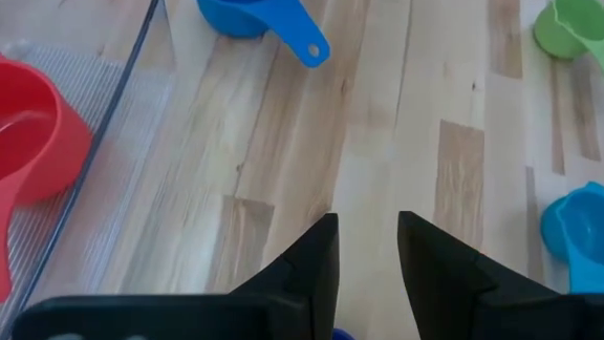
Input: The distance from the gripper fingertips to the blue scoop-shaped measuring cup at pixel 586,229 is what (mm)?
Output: 298 mm.
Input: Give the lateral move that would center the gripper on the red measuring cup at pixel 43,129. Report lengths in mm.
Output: 228 mm to the left.
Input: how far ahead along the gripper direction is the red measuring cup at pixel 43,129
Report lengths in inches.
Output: 6 in.
